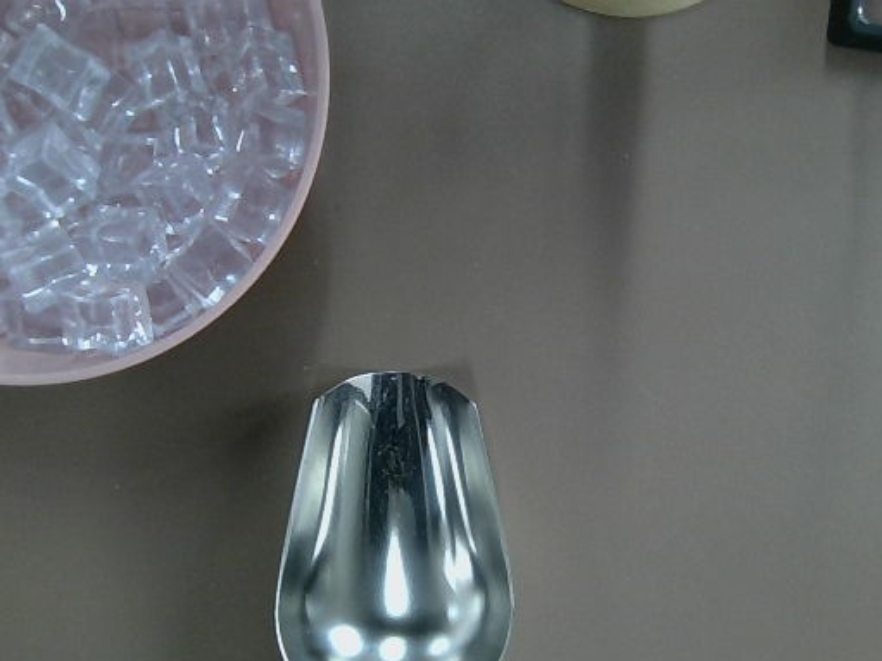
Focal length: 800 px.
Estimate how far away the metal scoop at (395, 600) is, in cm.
33.2
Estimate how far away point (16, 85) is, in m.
0.294
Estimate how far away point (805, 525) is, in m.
0.376
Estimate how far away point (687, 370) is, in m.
0.368
